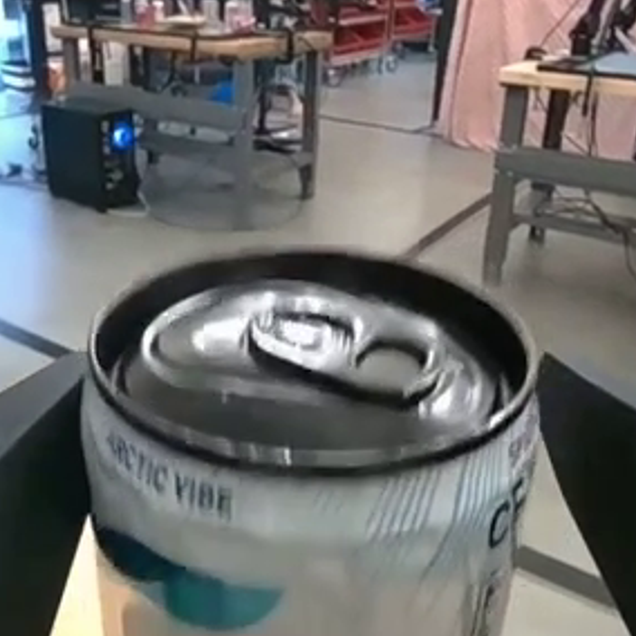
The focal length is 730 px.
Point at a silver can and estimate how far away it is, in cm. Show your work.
Location: (312, 413)
Edge pixels: (88, 462), (531, 462)
Apparent span = 531 - 88 = 443 px
Real span ≈ 5.0 cm
Depth = focal length · real span / apparent span = 730 · 5.0 / 443 = 8.2 cm
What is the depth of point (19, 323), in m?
2.496
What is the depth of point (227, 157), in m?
3.638
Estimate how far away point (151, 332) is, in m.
0.094
